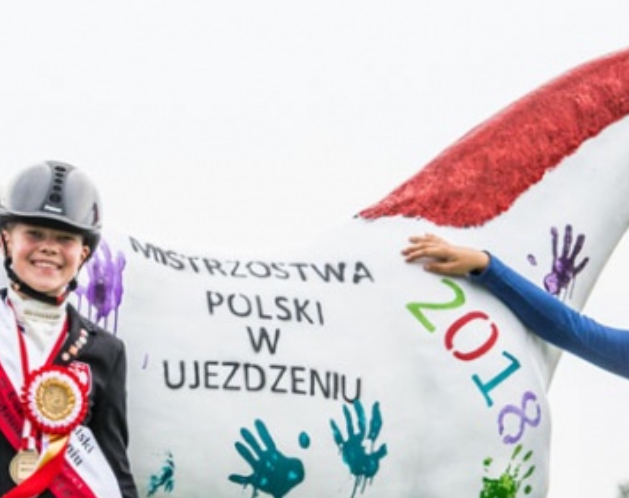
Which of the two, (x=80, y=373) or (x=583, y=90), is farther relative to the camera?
(x=583, y=90)

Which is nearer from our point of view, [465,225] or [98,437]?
[98,437]

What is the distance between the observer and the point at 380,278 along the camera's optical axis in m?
5.57

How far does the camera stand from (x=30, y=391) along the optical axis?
4196 mm

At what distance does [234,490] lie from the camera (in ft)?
16.6

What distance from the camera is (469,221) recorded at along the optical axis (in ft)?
19.3

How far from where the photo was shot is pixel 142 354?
16.2 feet

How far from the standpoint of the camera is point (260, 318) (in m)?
5.24

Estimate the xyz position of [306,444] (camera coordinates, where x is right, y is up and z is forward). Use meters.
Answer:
(-0.03, -0.65, 5.16)

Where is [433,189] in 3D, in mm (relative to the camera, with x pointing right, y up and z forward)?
(449, 223, 5892)

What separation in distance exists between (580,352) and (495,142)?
973 mm

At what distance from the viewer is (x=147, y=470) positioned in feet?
16.1

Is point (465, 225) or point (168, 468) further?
point (465, 225)

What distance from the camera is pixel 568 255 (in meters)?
6.08

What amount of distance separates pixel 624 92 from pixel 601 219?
0.51m

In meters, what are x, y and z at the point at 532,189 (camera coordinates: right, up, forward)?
(0.84, 0.23, 6.04)

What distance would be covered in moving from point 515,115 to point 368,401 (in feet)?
4.66

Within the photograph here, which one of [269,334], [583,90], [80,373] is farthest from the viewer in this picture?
[583,90]

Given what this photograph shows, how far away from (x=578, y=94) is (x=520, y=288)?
37.8 inches

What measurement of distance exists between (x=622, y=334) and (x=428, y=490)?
850 mm

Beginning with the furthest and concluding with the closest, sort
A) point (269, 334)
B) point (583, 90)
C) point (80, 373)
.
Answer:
point (583, 90), point (269, 334), point (80, 373)

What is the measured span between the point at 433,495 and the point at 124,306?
4.22 feet

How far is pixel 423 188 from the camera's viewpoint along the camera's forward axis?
19.4 feet
